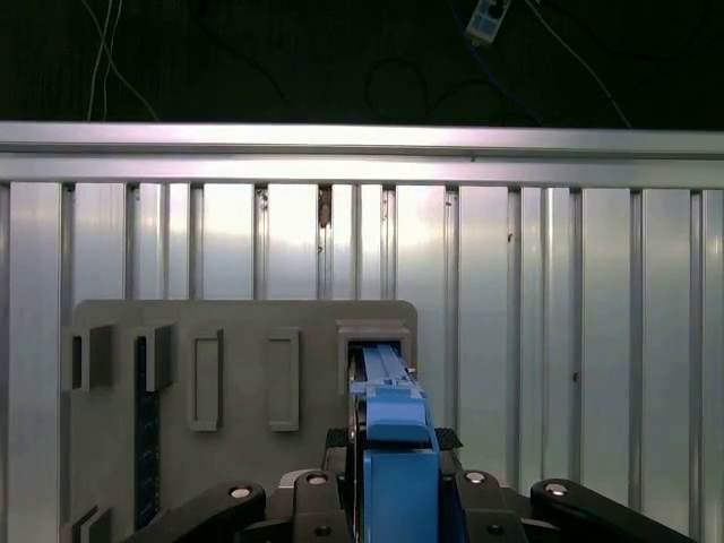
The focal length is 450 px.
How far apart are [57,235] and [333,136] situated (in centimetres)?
18.2

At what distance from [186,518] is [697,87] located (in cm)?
143.9

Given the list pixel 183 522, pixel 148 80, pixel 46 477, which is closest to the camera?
pixel 183 522

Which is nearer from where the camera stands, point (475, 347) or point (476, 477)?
point (476, 477)

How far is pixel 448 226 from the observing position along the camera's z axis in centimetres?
28.6

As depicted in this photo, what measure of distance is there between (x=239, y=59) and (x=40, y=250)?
967mm

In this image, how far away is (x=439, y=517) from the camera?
0.384 feet

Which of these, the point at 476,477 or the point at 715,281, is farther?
the point at 715,281

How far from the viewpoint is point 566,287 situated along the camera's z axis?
285mm

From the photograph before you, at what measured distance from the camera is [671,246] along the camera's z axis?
28.5 centimetres

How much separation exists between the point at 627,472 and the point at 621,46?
1182 millimetres

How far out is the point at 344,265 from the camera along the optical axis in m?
0.281

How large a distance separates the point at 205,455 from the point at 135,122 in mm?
210

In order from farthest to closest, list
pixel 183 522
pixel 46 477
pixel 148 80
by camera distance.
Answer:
pixel 148 80 > pixel 46 477 > pixel 183 522

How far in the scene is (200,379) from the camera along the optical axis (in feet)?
0.861

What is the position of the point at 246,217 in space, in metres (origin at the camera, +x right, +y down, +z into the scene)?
(-0.070, -0.037, 0.280)

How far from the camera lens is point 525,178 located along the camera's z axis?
0.929ft

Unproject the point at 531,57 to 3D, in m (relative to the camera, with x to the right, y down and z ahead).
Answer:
(0.425, -0.543, 1.101)

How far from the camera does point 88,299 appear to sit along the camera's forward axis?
0.904 ft

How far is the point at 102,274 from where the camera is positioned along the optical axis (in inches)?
10.90

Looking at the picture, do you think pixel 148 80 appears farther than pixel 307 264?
Yes

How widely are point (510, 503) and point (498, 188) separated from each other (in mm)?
213

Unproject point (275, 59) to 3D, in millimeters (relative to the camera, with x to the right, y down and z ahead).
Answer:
(-205, -530, 1090)
